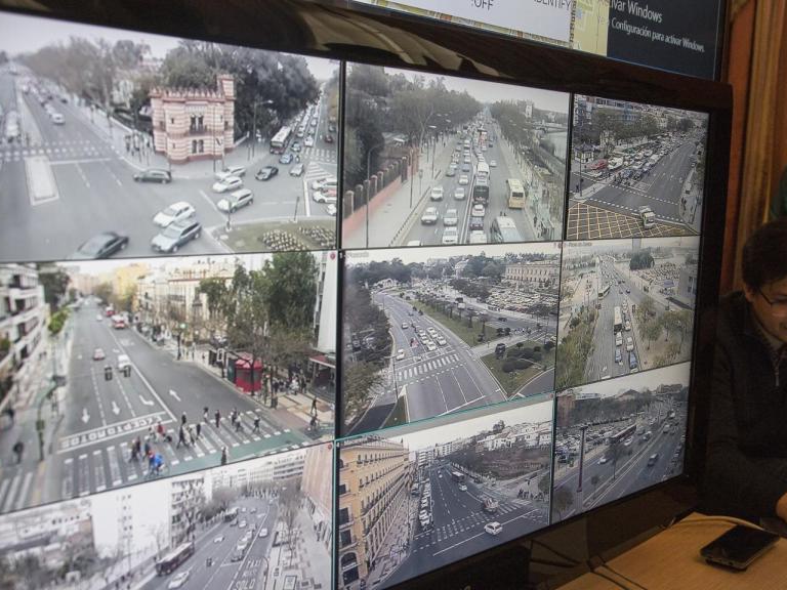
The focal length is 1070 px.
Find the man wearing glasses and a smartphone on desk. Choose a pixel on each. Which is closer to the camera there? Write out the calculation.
Man wearing glasses: pixel (785, 384), depth ≈ 224.6 cm
Smartphone on desk: pixel (738, 547), depth ≈ 165.9 cm
Depths: 165.9 < 224.6
Answer: smartphone on desk
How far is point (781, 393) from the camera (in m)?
2.25
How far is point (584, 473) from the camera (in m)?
1.46
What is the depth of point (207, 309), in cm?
112.1
